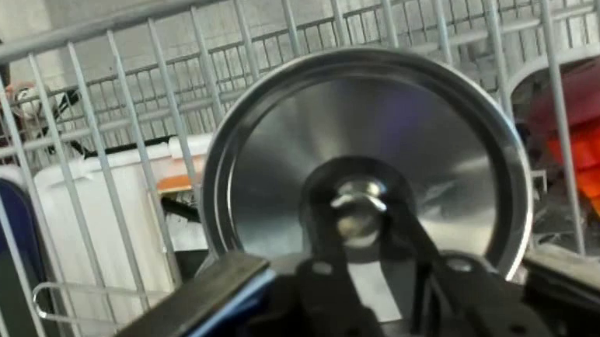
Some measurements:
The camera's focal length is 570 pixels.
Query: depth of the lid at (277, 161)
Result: Its depth is about 185 millimeters.
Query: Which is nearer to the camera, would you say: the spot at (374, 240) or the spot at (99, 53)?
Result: The spot at (374, 240) is closer to the camera.
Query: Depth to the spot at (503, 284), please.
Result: The depth is 125 millimeters.
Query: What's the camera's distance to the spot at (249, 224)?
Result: That's 188 millimeters.
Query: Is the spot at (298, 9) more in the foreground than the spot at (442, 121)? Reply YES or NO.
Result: NO
